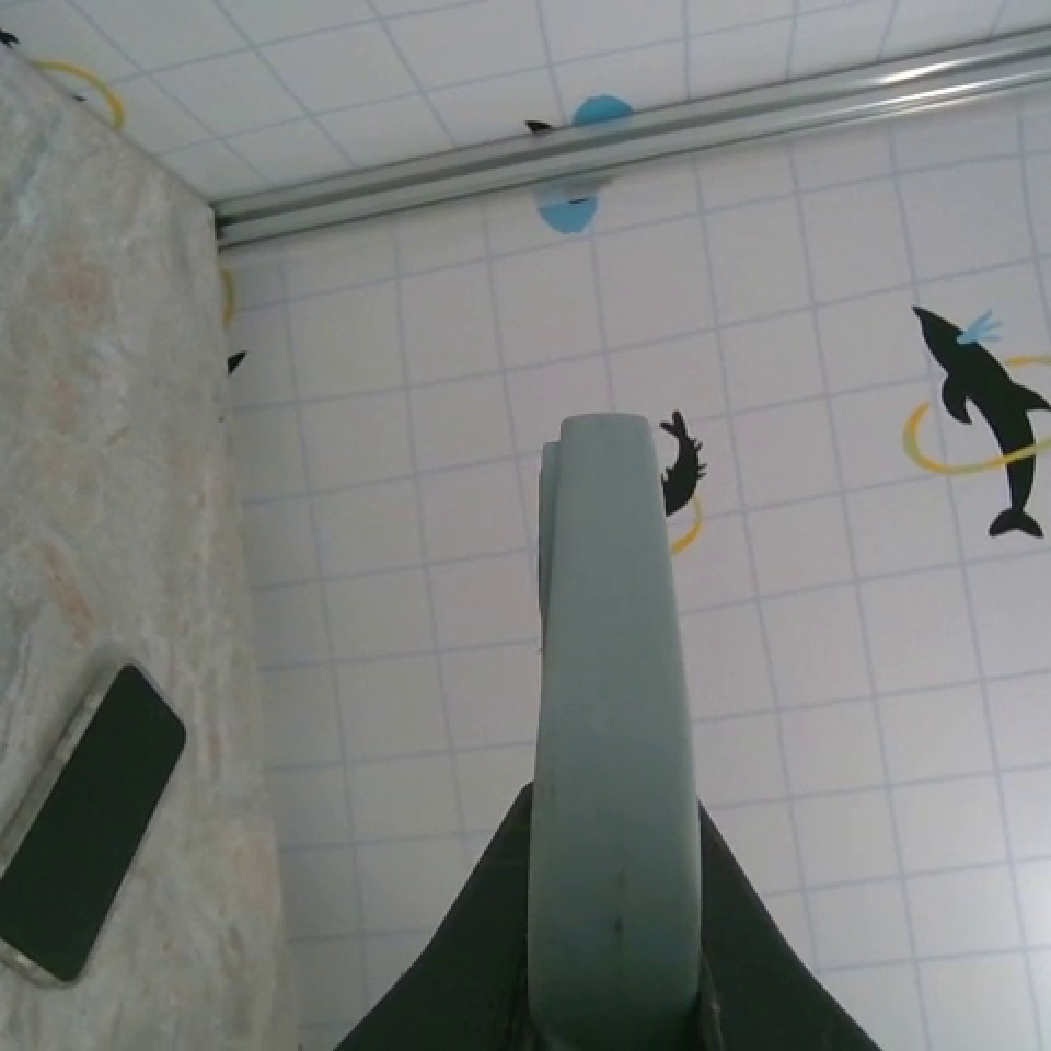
Looking at this picture, how long is the phone?
145 mm
